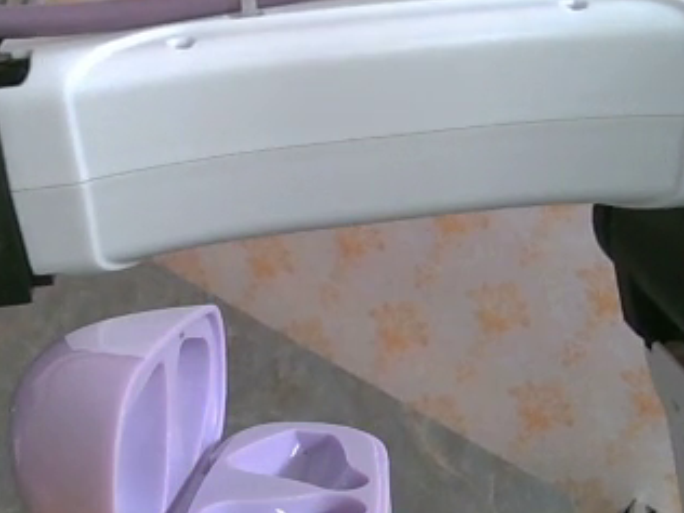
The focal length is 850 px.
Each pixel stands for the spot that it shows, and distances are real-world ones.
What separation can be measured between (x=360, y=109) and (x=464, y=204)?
38 millimetres

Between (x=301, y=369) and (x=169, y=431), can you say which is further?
(x=301, y=369)

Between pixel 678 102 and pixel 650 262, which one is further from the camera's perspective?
pixel 650 262

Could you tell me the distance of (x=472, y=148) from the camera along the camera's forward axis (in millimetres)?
212

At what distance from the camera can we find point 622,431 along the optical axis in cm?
74.3

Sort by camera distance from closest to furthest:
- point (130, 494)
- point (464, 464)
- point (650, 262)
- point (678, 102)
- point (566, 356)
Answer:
point (130, 494) → point (678, 102) → point (650, 262) → point (464, 464) → point (566, 356)

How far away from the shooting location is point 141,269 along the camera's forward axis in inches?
30.21

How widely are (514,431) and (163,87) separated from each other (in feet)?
2.122

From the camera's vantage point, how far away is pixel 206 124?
0.641 feet

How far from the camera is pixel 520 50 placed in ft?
0.664

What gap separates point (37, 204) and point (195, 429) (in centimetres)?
11.4

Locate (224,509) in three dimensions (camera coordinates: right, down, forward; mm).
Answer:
(-11, 24, 80)

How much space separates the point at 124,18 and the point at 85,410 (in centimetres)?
15.4

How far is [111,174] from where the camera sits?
193 mm

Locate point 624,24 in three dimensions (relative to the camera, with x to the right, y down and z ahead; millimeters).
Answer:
(65, -53, 204)

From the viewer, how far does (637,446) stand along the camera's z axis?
2.432 ft

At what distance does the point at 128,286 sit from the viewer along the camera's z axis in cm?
73.2

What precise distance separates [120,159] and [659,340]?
0.658 feet

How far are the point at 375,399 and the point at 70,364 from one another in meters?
0.671

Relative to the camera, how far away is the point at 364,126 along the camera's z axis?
204 millimetres

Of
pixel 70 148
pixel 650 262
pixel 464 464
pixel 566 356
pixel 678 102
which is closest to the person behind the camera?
pixel 70 148

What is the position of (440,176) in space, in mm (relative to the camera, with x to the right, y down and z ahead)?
(24, -20, 214)
